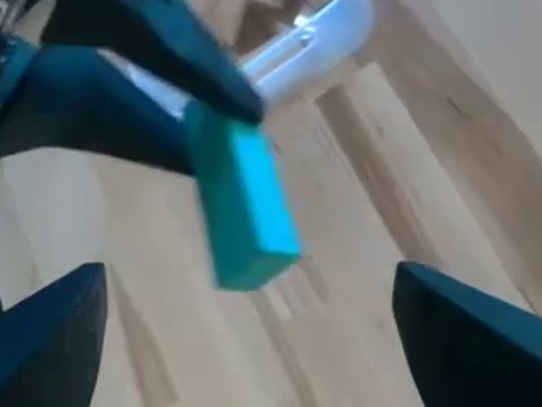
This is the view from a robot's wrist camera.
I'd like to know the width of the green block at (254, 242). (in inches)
About 1.0 in.
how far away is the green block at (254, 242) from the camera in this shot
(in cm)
About 15.2 cm.
